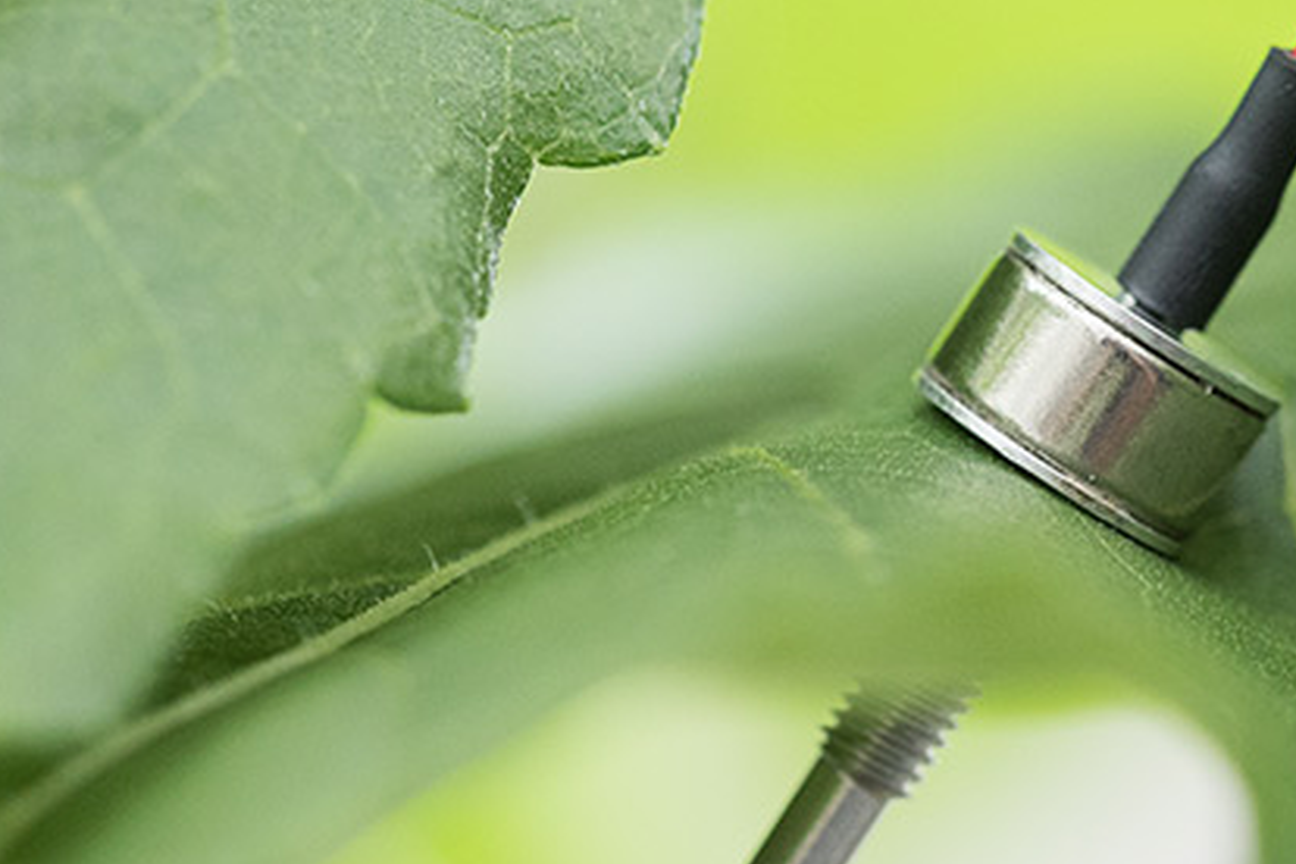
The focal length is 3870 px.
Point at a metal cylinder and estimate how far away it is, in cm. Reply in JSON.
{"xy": [1094, 396], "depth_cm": 14.2}
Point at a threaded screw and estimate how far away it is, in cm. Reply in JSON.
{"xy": [843, 802], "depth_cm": 14.9}
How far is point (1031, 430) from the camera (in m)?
0.14
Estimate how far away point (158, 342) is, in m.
0.12
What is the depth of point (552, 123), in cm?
13.5
